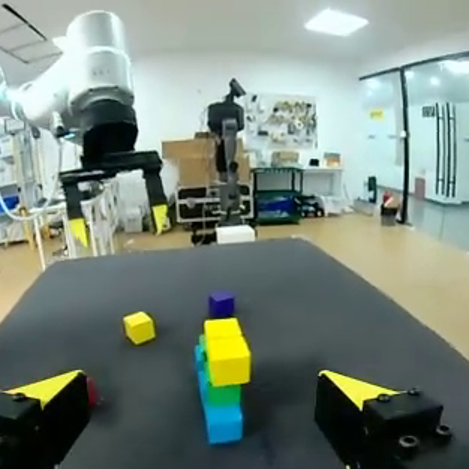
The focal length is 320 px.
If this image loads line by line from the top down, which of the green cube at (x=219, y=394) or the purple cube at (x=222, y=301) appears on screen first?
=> the purple cube
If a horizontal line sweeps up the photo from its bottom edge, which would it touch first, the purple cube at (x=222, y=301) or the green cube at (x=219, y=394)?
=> the green cube
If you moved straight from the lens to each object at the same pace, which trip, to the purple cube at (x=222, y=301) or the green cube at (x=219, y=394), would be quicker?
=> the green cube
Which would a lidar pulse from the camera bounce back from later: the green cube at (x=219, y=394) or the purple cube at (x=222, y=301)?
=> the purple cube
